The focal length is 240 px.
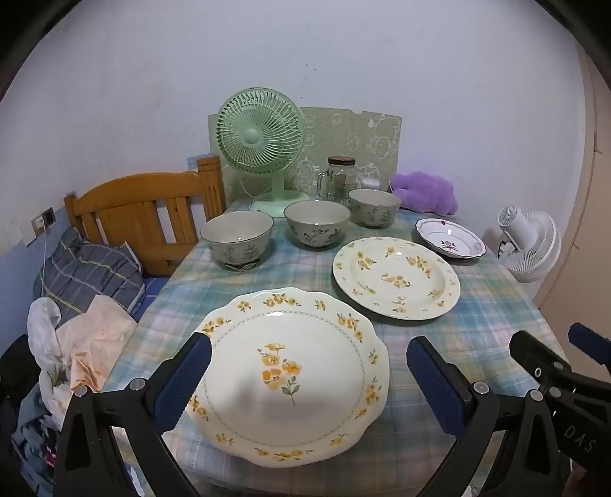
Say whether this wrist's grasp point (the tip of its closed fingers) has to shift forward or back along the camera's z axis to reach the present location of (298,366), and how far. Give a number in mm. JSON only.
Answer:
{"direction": "forward", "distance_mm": 110}

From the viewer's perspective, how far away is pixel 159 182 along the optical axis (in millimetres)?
669

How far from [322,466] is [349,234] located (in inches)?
17.25

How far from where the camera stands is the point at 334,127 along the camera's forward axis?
0.601m

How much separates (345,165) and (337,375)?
485 mm

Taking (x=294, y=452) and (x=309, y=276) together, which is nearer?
(x=294, y=452)

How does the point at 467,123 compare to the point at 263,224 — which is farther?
the point at 467,123

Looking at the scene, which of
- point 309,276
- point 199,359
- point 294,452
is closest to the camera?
point 199,359

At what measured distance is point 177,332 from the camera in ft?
0.907

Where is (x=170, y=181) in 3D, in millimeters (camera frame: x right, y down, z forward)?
(-472, -291, 668)

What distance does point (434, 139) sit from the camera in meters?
0.585

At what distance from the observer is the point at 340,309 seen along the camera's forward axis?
0.917 feet

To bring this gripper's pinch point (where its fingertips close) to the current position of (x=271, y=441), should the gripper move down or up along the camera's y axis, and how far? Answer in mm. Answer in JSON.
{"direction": "down", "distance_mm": 119}

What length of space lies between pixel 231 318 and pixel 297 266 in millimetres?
162

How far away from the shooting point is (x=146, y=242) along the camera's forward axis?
816 millimetres

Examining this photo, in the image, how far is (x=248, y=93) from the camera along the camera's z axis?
1.274 feet

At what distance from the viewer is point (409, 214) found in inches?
24.28

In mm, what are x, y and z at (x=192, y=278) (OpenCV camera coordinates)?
(-200, 21, 372)

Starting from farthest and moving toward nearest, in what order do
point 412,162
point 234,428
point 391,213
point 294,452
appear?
point 412,162 → point 391,213 → point 234,428 → point 294,452

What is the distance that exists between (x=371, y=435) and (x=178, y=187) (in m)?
0.831

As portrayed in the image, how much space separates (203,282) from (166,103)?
2.171ft

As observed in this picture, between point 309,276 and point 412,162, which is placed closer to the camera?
point 309,276

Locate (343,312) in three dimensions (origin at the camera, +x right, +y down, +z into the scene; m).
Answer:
(0.042, 0.054, 0.276)

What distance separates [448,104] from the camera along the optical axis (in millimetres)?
507

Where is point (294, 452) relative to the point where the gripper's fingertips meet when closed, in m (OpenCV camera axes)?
(-0.011, 0.118, 0.019)

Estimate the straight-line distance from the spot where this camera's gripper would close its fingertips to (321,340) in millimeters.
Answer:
146

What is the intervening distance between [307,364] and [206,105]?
752 millimetres
